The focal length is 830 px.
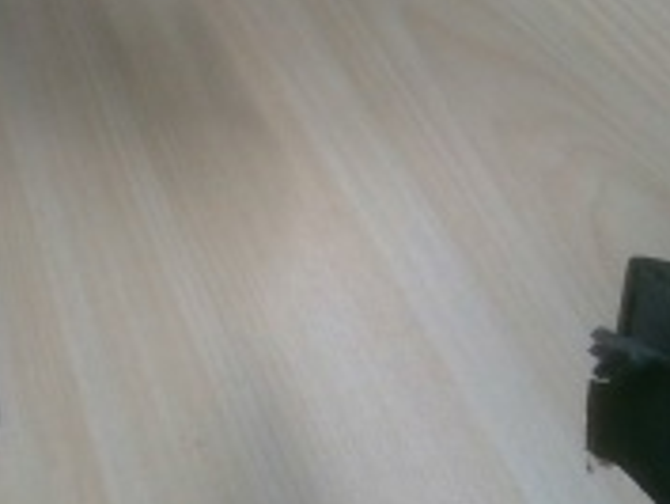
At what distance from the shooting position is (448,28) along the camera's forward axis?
0.874 feet

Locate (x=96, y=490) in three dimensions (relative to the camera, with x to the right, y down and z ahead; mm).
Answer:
(-50, 50, 167)

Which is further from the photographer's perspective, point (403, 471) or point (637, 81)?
point (637, 81)

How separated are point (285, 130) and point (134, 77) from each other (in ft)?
0.166

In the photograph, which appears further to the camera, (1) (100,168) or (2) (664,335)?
(1) (100,168)

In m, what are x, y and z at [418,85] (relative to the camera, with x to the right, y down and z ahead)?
(0.024, -0.049, 0.249)

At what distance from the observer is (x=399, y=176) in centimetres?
22.6

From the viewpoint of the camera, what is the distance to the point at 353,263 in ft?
0.681

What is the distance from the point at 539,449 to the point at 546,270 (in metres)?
0.048

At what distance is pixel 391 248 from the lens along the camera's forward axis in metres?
0.211

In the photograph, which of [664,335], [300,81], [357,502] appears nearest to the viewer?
[664,335]

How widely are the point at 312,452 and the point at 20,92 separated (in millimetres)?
140

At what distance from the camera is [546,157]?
234 millimetres

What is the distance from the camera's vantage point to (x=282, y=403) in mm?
183

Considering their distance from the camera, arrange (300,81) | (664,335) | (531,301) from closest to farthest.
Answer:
(664,335) → (531,301) → (300,81)

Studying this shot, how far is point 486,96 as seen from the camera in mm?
248

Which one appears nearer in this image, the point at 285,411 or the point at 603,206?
the point at 285,411

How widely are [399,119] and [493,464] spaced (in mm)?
103

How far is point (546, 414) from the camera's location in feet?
0.614

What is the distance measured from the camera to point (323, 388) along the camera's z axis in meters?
0.186

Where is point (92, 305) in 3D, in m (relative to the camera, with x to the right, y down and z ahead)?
(-0.059, 0.013, 0.194)

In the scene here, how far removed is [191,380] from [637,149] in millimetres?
139

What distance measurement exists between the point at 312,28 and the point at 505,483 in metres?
0.152
